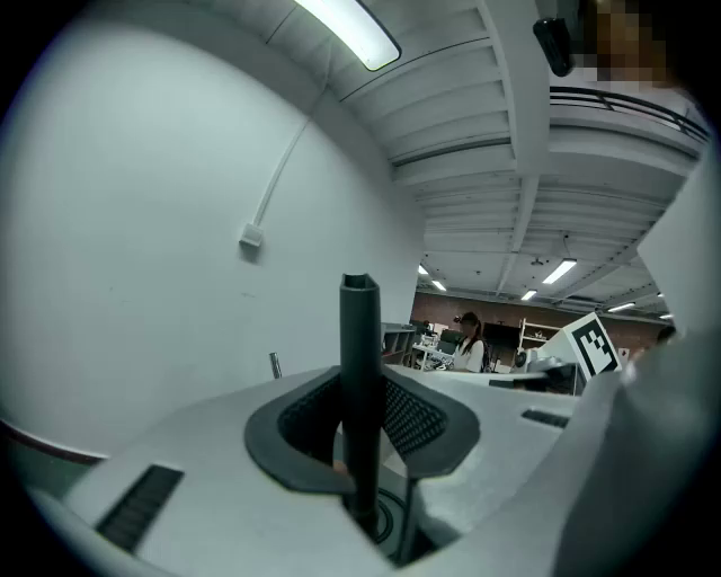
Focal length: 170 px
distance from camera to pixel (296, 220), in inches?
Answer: About 34.2 in.
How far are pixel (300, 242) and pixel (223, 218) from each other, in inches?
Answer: About 16.1 in.
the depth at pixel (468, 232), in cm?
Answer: About 253.8 cm.
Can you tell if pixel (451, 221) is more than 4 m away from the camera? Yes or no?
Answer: No.
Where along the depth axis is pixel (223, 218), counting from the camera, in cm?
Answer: About 58.4 cm.
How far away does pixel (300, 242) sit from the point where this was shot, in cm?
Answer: About 90.1 cm.
